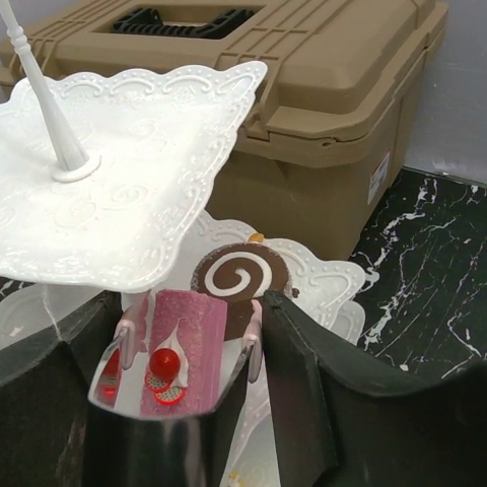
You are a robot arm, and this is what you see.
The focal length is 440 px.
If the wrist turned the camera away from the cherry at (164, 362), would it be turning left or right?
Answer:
right
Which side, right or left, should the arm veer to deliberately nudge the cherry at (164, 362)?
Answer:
left
